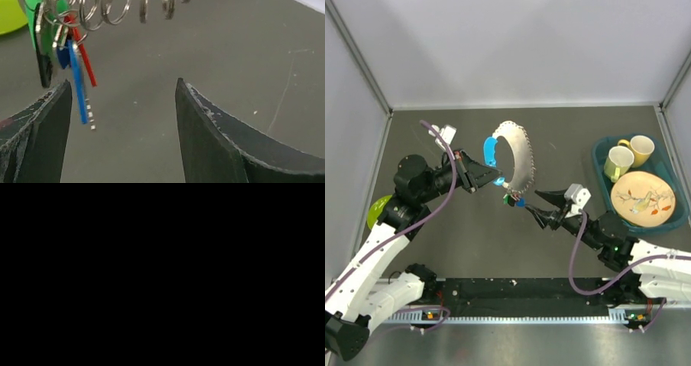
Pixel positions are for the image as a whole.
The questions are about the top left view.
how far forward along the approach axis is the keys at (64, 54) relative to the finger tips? It's 2.3 cm.
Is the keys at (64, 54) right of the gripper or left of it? Left!
